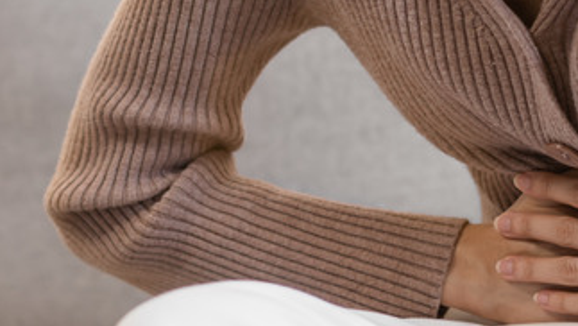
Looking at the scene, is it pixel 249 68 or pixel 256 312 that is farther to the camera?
pixel 249 68

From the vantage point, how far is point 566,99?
966 millimetres

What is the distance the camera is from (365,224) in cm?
110

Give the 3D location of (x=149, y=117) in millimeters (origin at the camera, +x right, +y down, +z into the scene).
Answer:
(-110, -37, 1102)

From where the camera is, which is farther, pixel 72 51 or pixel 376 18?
pixel 72 51

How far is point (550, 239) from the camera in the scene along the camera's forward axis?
998 millimetres

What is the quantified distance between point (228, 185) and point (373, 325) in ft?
1.23

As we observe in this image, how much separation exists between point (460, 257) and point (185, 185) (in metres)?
0.23

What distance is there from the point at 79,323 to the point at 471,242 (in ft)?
2.41

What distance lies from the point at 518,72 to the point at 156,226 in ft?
1.08

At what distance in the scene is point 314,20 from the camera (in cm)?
116

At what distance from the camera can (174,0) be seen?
3.54ft

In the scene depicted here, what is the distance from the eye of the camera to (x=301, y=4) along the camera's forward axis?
3.70 ft

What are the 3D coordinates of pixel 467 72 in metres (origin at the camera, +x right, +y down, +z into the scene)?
(0.13, -0.07, 0.99)

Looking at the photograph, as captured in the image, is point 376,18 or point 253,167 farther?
point 253,167

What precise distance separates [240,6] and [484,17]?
0.71 ft

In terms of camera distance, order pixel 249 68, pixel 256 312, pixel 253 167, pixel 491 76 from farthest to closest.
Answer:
pixel 253 167, pixel 249 68, pixel 491 76, pixel 256 312

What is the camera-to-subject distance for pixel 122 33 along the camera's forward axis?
111 cm

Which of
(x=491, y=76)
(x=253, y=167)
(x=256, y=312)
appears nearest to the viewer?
(x=256, y=312)

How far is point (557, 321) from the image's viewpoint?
3.30 ft

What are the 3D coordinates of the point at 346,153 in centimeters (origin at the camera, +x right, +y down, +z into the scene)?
(7, -1, 162)

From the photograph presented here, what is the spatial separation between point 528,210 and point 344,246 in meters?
0.16

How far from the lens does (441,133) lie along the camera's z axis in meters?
1.09
